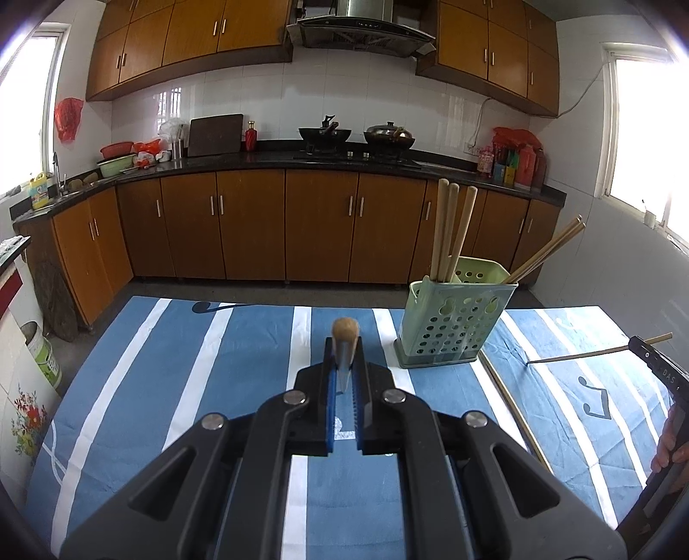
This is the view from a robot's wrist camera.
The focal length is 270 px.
Tell me how far into the scene pixel (226, 384) sits, measured from the camera. -> ~0.29 m
Does pixel (351, 287) lie beyond 4.1 m of the camera? -> nope
Pixel (482, 360) is how far from the camera? -> ~0.36 m
From where this photo was taken, how far away is pixel (290, 72)? -> ~1.38 m
Compute the norm of the vector from pixel (376, 264) to pixel (493, 221). -> ~0.81 m
What distance separates pixel (535, 113) from the camera? -> ~1.40 m
